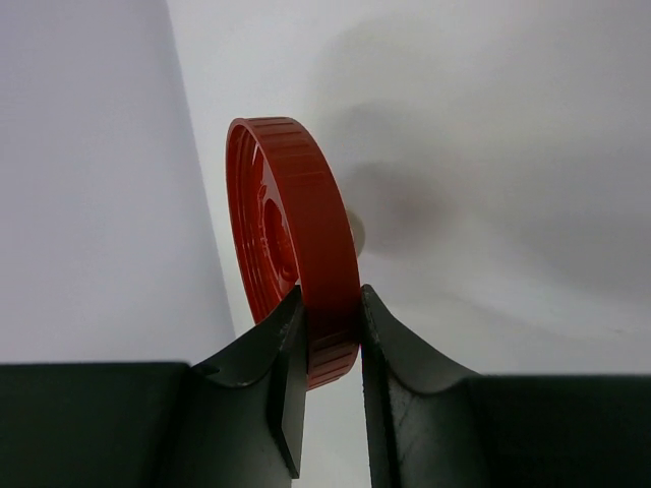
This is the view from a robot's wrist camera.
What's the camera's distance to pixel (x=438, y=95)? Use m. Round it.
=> 0.17 m.
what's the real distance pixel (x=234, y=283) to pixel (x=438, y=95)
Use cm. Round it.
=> 36 cm.
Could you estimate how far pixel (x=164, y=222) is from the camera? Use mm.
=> 473 mm.
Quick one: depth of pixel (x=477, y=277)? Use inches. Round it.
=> 7 in.
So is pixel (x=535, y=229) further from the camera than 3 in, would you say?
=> Yes.
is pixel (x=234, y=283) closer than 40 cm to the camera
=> No.
